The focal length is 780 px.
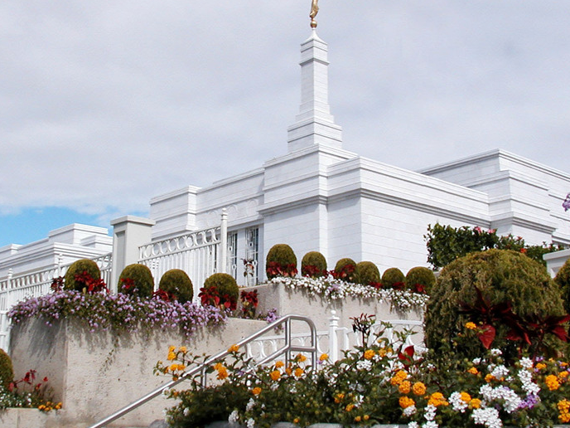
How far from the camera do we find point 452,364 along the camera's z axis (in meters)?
4.95

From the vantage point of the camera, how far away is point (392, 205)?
1817 centimetres

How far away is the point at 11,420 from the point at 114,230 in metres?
4.81

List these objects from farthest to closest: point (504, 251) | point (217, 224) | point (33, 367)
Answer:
point (217, 224) → point (33, 367) → point (504, 251)

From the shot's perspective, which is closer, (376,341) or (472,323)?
(472,323)

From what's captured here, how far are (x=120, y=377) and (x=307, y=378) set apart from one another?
431cm

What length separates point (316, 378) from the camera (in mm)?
5064

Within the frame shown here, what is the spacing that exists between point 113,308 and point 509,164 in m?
16.1

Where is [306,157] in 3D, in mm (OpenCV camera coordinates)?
(527, -1371, 18881)

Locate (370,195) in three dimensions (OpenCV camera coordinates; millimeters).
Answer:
(1918, -418, 17597)

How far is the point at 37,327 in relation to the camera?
29.0 ft

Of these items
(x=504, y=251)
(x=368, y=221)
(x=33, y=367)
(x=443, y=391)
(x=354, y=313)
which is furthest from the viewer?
(x=368, y=221)

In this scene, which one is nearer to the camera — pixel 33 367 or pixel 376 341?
pixel 376 341

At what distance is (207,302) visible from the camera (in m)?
10.5

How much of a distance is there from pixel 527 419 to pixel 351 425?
972mm

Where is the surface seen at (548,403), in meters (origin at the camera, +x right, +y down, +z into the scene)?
(1.36, 0.98, 4.10)

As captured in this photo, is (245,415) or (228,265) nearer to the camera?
(245,415)

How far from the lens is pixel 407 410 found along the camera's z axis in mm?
4250

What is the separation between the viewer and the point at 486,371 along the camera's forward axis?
454 centimetres

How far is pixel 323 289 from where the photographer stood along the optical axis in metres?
11.9

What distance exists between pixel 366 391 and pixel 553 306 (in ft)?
6.91

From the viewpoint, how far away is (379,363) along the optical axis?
497 cm

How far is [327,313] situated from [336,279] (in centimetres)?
82
